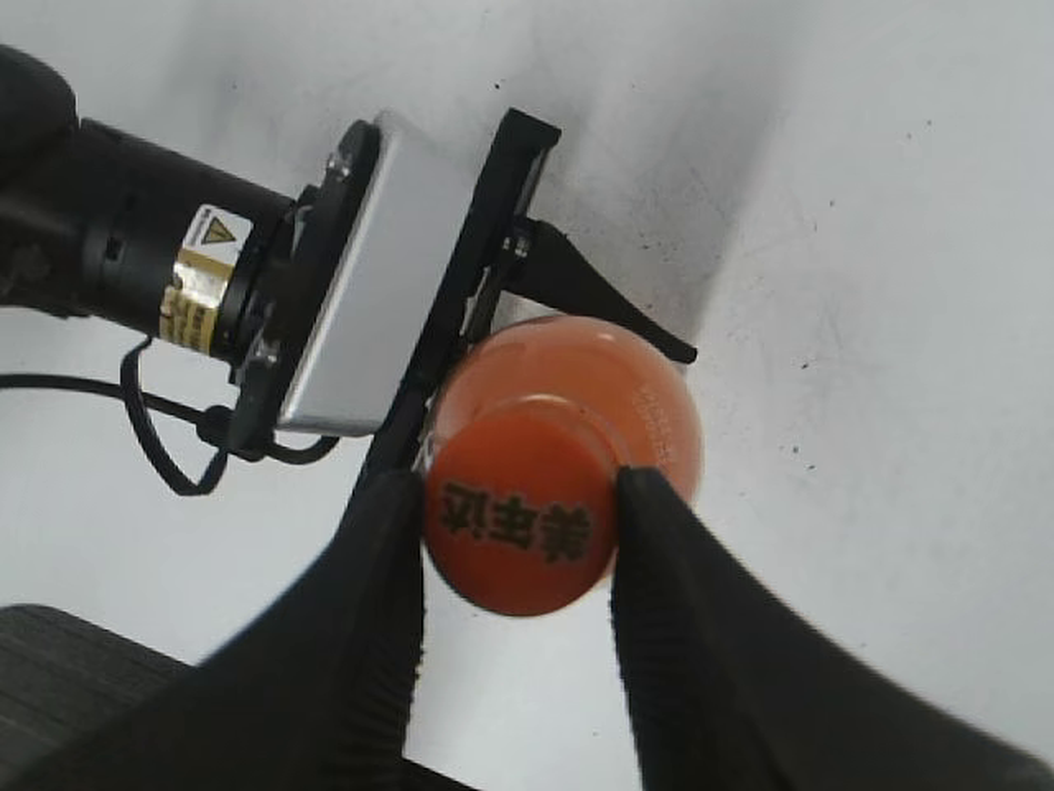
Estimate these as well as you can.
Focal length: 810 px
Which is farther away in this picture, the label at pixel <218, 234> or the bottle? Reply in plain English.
The label is further.
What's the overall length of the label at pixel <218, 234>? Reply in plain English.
It's about 0.041m long.
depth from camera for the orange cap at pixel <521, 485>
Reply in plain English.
Roughly 0.111m.
